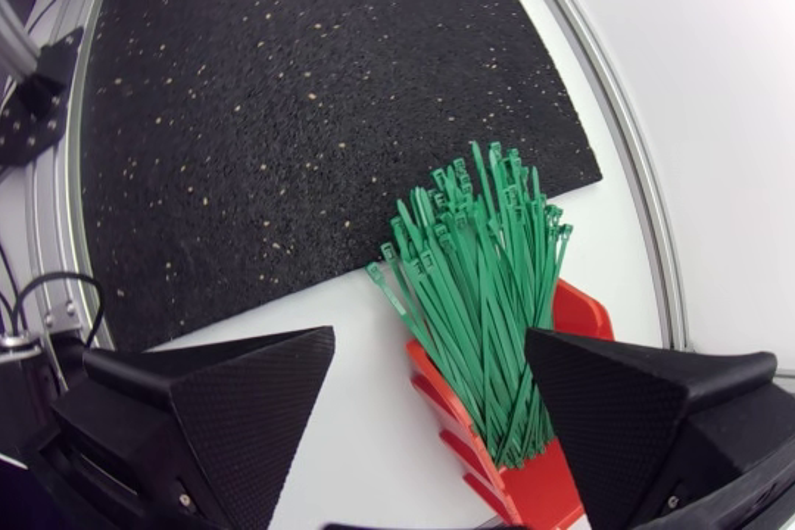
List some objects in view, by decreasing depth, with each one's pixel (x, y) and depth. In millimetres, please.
- green cable tie: [530, 437], 309 mm
- green cable tie: [523, 390], 286 mm
- green cable tie: [464, 379], 260 mm
- black speckled rubber mat: [239, 155], 249 mm
- green cable tie: [488, 293], 243 mm
- green cable tie: [460, 280], 234 mm
- green cable tie: [451, 301], 231 mm
- green cable tie: [421, 203], 218 mm
- green cable tie: [455, 225], 216 mm
- green cable tie: [401, 234], 215 mm

